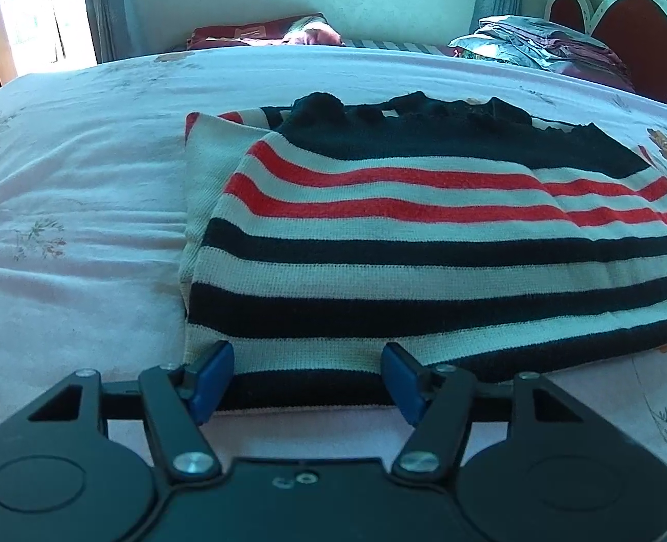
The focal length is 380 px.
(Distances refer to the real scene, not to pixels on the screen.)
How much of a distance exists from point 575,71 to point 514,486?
48.25 inches

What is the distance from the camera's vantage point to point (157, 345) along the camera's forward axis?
0.536 feet

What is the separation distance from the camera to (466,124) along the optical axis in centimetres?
31.7

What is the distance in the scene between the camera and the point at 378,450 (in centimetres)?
13.5

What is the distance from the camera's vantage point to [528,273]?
0.190m

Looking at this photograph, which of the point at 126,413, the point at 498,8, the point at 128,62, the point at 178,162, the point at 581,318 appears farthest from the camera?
the point at 498,8

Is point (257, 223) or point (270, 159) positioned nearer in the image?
point (257, 223)

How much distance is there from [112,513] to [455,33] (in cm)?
212.1

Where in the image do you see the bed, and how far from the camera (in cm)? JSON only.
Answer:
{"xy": [34, 232], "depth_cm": 20.6}

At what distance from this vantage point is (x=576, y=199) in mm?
239

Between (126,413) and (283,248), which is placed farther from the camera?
(283,248)

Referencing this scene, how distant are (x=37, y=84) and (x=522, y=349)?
0.672 meters

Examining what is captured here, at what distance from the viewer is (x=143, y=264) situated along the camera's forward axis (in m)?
0.197

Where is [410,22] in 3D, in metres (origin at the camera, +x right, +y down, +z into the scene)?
(0.399, -1.217, 1.575)

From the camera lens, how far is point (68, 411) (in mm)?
74

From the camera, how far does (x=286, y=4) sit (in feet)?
4.801

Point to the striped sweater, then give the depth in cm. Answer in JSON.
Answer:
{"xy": [446, 242], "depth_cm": 19.7}

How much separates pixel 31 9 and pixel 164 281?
13.045ft

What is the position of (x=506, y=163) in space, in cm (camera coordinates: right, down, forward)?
(12.9, -7.8, 25.6)
